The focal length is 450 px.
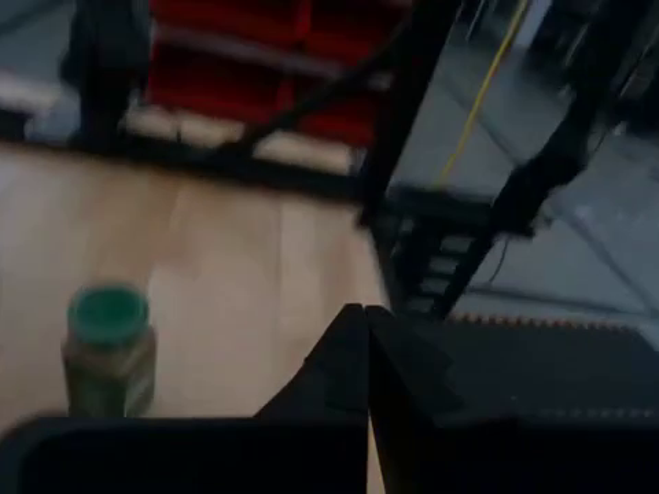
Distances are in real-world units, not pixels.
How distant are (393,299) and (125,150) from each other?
0.391 m

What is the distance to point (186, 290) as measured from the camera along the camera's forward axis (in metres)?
0.454

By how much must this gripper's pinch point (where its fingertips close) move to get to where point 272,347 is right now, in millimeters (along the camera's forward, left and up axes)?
(318, 65, -77)

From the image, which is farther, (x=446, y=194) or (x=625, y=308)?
(x=625, y=308)

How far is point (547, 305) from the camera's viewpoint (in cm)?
192.1

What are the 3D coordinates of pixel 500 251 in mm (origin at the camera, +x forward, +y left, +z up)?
(2188, -840, -24)

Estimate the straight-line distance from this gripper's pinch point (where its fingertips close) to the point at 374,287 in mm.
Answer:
437

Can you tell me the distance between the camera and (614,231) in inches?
108.10

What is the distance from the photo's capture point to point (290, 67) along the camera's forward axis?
66.09 inches

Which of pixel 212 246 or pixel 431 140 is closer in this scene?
pixel 212 246

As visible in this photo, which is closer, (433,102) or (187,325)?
(187,325)

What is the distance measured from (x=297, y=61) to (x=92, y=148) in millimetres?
1245

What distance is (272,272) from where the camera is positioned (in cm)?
51.4

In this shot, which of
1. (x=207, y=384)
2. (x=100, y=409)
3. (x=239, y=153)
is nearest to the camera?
(x=100, y=409)

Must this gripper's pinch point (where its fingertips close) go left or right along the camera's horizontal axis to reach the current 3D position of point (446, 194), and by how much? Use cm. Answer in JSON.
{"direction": "right", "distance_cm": 17.3}

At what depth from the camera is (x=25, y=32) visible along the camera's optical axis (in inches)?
110.33

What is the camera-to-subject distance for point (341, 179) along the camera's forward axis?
2.161ft

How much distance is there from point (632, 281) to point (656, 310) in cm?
21.3

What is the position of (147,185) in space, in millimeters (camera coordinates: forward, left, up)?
(569, 234, 78)

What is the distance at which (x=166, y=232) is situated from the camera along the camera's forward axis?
51.2 cm

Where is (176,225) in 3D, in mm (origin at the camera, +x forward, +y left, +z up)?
(527, 182, 25)

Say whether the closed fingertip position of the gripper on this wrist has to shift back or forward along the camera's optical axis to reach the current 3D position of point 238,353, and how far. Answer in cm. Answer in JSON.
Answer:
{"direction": "forward", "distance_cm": 30.0}

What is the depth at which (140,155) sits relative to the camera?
0.577 m

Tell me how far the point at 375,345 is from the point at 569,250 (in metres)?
2.637

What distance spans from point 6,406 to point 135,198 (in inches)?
11.33

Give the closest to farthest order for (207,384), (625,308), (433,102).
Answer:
(207,384), (625,308), (433,102)

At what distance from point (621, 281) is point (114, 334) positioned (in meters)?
2.587
